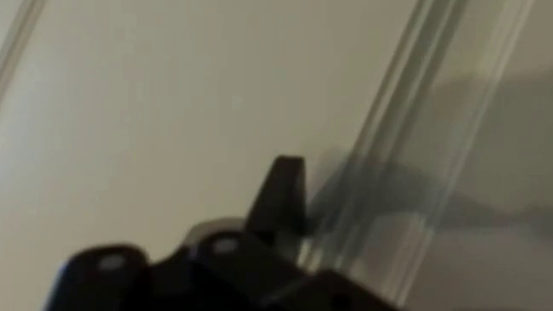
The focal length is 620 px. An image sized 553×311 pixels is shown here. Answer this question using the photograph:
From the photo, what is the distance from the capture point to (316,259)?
0.15 meters

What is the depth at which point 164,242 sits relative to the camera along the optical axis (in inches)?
7.43

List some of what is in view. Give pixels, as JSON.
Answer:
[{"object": "cream panelled door", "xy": [218, 9]}]

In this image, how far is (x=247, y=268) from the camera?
0.11 m

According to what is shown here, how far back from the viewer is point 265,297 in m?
0.10
